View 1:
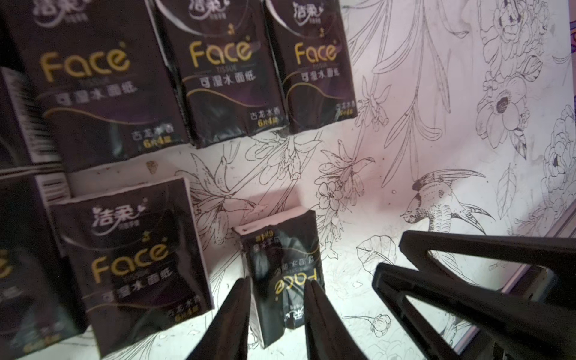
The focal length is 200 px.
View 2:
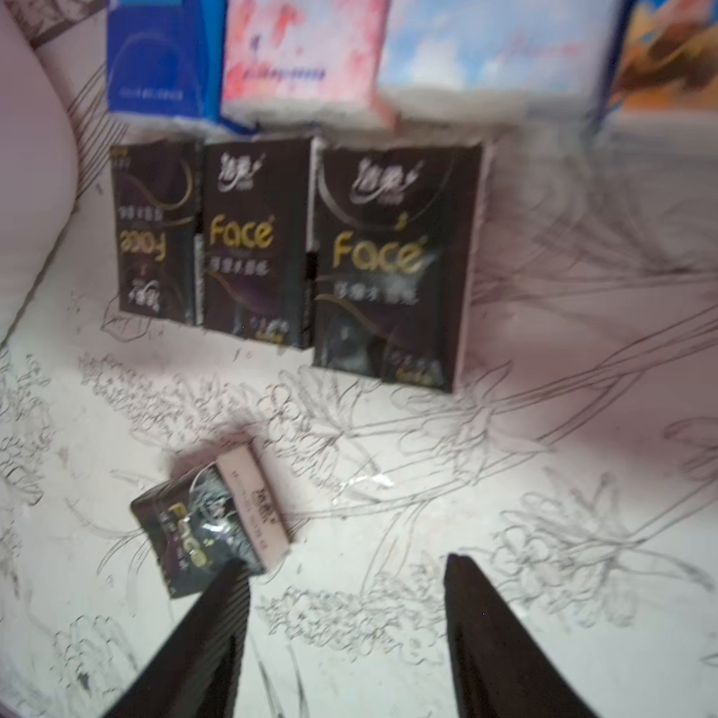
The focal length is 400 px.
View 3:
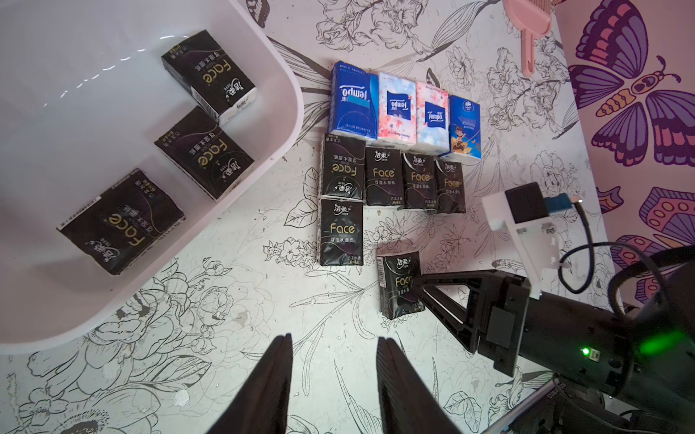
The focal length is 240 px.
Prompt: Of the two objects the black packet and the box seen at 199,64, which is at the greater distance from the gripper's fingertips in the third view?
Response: The box.

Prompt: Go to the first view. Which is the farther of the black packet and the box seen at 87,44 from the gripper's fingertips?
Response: The box.

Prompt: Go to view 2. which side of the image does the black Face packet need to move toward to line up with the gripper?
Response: Right.

